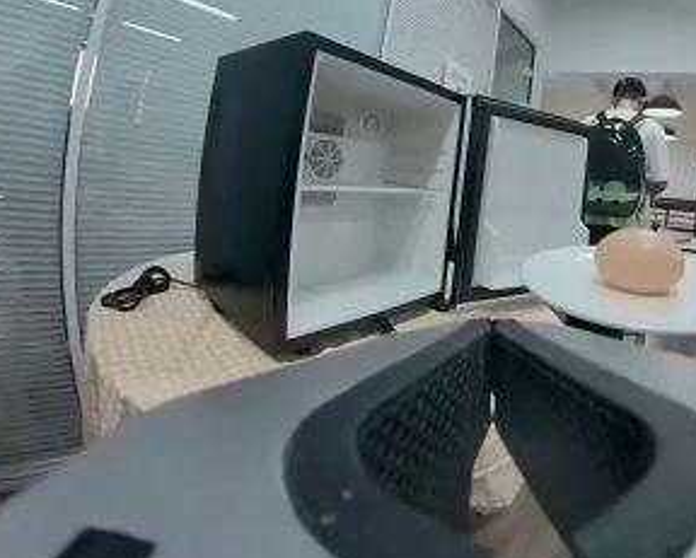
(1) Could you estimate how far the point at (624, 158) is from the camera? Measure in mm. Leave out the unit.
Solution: 1147
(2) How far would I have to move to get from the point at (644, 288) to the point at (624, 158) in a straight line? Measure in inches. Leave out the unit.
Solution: 55.8
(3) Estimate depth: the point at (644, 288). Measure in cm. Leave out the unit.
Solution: 18.4
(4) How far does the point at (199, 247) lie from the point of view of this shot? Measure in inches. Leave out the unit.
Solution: 30.9
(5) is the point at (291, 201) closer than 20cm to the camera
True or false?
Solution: False
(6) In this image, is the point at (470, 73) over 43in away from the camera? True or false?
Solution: True
